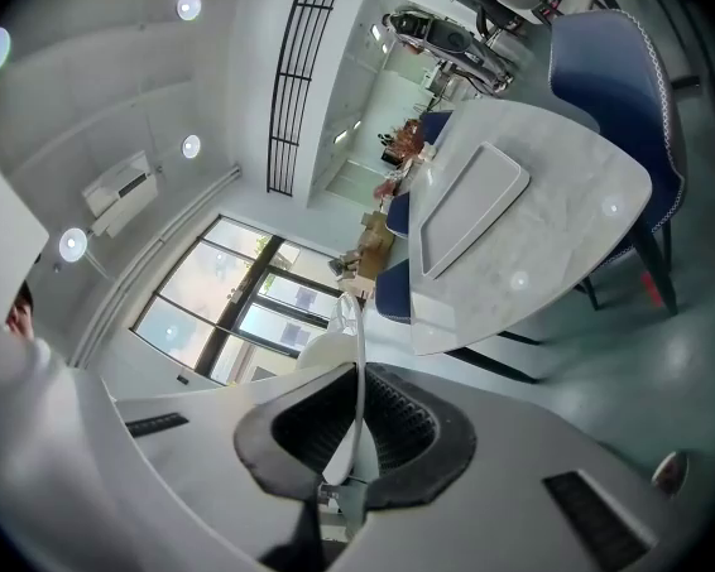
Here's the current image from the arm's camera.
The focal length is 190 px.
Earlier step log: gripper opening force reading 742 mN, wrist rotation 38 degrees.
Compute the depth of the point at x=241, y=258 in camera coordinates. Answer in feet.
About 13.1 ft

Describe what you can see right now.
Through a tilted fisheye view, I see my gripper holding a thin, pale object in front of a marbled table with a tray on it, with chairs, large windows and ceiling lights around the room.

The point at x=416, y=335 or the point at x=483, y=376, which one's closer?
The point at x=416, y=335

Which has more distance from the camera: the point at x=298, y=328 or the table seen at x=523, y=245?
The point at x=298, y=328

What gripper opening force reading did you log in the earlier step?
The logged gripper opening force reading was 742 mN.

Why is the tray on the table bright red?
The tray isn't red; it is a light grey.

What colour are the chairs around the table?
The chairs are dark blue.

